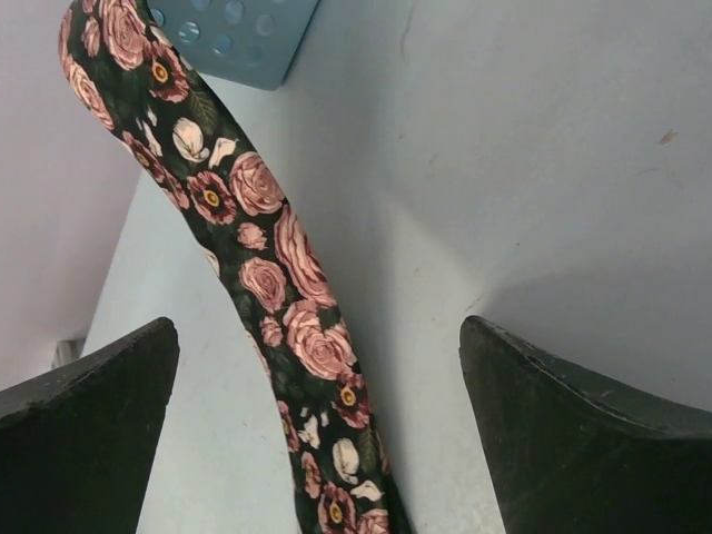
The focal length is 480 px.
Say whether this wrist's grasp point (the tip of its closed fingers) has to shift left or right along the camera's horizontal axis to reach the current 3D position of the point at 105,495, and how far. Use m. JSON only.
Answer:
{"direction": "left", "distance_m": 0.040}

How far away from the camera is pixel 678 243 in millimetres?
116

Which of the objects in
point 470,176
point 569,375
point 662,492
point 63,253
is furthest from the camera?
point 63,253

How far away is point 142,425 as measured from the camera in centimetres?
11.5

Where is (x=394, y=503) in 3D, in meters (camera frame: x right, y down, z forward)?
(0.013, 0.082, 0.166)

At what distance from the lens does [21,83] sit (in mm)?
363

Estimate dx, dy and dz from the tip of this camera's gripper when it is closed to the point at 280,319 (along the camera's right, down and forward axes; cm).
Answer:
(-1.7, 0.2, 3.4)

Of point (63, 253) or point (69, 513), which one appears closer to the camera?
point (69, 513)

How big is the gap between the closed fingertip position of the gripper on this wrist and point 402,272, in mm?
42

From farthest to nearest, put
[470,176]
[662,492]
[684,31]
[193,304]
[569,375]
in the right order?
[193,304] > [470,176] > [684,31] > [569,375] > [662,492]

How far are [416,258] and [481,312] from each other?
31 millimetres

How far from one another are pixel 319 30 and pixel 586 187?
0.147 metres

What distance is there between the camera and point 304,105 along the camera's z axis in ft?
0.737

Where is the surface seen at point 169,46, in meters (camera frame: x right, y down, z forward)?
(-0.062, -0.073, 0.153)

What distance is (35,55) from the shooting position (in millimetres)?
355

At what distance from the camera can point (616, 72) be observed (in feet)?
0.420

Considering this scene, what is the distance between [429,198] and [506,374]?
74 millimetres

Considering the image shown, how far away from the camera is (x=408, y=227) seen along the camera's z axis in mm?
174

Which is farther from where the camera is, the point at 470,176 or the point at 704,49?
the point at 470,176

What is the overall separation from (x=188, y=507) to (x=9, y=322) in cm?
36.9

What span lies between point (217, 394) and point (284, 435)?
66 mm

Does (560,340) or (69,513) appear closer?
(69,513)

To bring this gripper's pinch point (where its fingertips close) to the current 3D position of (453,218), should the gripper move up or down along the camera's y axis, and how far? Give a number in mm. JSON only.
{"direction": "up", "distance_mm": 34}

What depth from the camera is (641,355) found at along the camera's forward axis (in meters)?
0.120

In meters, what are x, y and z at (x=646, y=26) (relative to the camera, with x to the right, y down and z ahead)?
(0.072, -0.060, 0.124)

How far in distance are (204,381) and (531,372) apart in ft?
0.741

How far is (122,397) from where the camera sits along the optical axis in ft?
0.343
